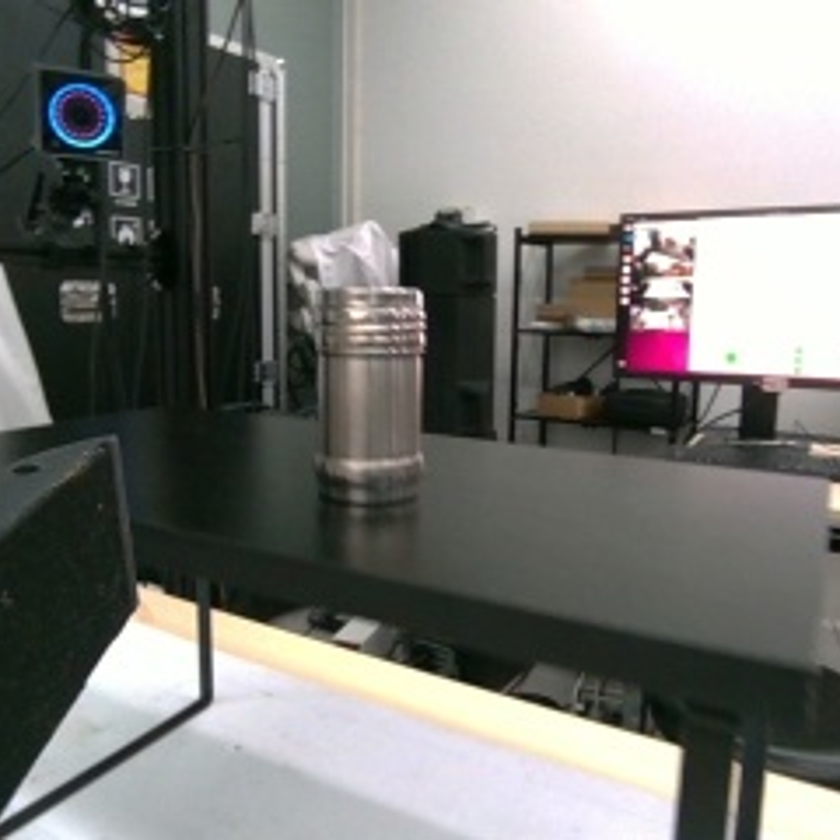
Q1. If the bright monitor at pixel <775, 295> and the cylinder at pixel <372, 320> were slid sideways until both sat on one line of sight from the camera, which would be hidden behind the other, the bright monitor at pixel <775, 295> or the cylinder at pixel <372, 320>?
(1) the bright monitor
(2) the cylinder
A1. (1)

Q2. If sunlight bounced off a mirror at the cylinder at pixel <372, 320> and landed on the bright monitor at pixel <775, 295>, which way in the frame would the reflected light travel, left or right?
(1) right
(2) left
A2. (1)

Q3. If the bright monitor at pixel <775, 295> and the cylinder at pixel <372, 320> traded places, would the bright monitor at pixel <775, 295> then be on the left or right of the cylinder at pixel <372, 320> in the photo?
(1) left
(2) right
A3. (1)

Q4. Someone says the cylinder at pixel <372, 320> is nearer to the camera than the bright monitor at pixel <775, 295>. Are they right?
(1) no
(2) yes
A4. (2)

